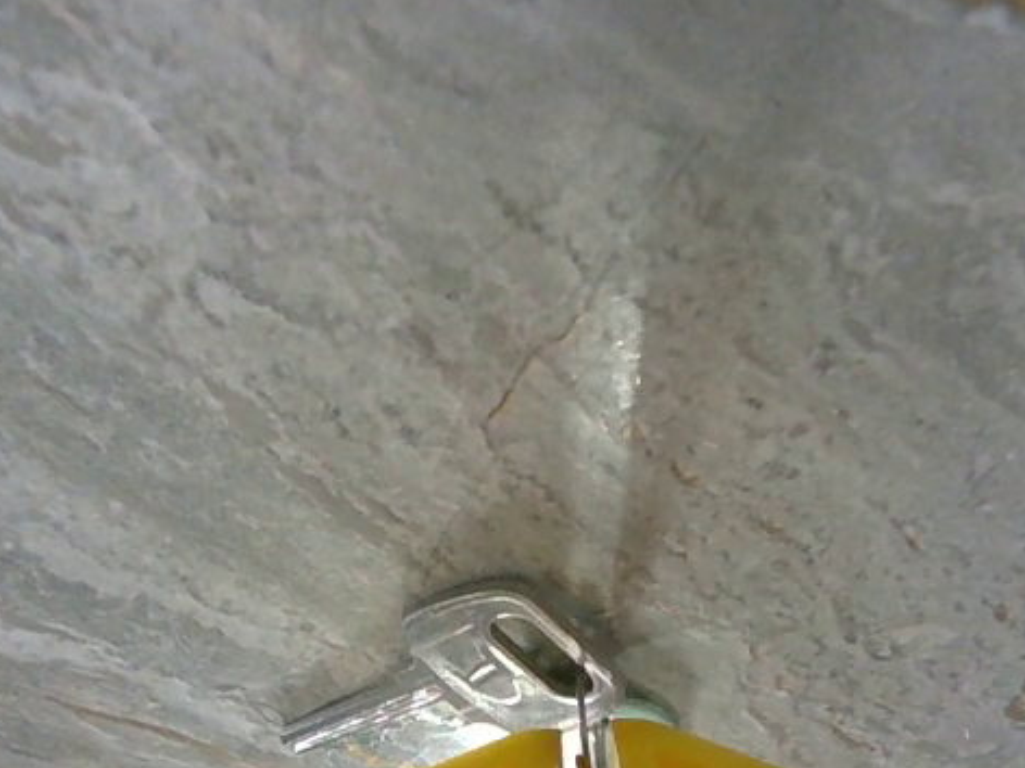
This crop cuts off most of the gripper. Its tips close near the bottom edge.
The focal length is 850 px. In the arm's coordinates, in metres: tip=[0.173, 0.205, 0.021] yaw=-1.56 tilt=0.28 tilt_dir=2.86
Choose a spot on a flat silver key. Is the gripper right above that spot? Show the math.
Flat silver key: at (450, 677)
Where the gripper would land: (593, 681)
Gap right in the image ≈ -0.018 m
Gap up in the image ≈ -0.003 m
Image right, in the arm's axes = (cos(yaw), sin(yaw)) = (cos(-1.56), sin(-1.56)) = (0.011, -1.000)
Image up, in the arm's axes = (-sin(yaw), cos(yaw)) = (1.000, 0.011)
Move = gap right × image right + gap up × image up = -0.018 × (0.011, -1.000) + (-0.003) × (1.000, 0.011) = (-0.003, 0.018) m
Target = tip + move = (0.173, 0.205) + (-0.003, 0.018) = (0.170, 0.223) m
Distance to move = √((-0.003)² + 0.018²) = 0.018 m
Lined up (within 0.02 m)? 0.018 < 0.02, so yes
